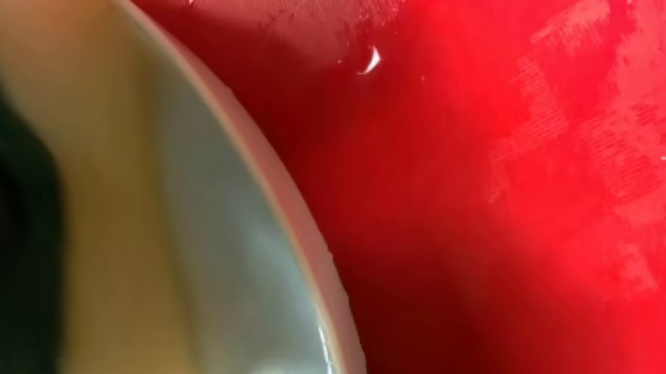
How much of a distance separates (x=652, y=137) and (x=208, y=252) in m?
0.071

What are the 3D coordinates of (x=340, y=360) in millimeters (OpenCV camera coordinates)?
(1, 27, 89)

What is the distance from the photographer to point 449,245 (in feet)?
0.285

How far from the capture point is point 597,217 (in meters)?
0.076

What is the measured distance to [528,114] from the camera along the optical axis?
79mm

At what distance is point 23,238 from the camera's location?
94 mm

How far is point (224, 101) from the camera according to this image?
0.097 metres

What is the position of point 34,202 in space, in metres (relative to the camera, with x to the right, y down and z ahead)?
(-0.049, 0.003, 0.099)

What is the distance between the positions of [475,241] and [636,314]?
0.024m

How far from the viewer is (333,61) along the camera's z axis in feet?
0.305

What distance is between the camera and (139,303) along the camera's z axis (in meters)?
0.105

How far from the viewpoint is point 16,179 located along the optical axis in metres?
0.094

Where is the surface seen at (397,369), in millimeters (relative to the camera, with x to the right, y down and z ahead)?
(11, 30, 93)

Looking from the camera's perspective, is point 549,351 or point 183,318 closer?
point 549,351

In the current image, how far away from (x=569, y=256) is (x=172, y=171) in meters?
0.065

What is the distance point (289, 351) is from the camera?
0.312 feet

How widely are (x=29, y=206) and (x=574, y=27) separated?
8.6 cm

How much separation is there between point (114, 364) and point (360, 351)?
4.7cm

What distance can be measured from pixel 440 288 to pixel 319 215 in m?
0.024
